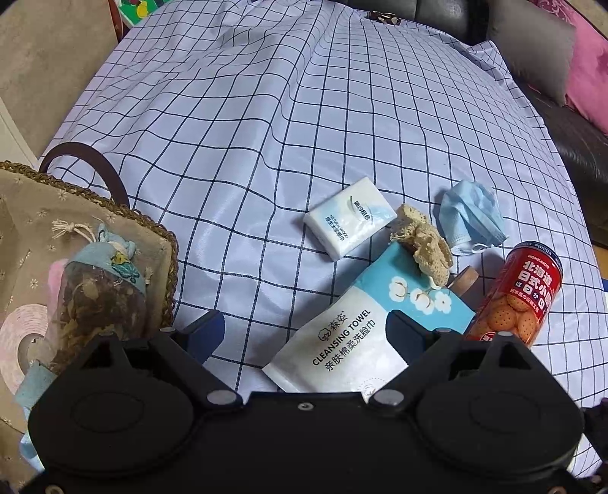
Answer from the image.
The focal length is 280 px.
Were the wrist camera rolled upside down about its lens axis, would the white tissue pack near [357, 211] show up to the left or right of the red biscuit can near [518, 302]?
right
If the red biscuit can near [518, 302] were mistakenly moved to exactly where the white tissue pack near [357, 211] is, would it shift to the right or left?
left
